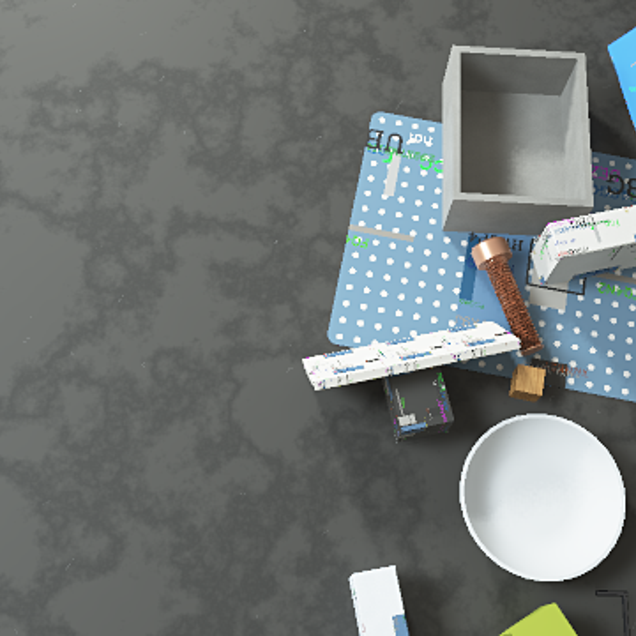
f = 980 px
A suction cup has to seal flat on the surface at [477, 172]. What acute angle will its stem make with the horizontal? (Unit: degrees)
90 degrees
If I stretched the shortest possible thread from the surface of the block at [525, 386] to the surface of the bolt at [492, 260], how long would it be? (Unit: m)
0.011 metres
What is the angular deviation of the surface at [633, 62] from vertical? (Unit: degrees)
39 degrees
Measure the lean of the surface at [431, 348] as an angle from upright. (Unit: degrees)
32 degrees
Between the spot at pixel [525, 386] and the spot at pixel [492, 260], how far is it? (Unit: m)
0.109 metres
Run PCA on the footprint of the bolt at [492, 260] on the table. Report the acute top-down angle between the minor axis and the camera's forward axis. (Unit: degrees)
72 degrees
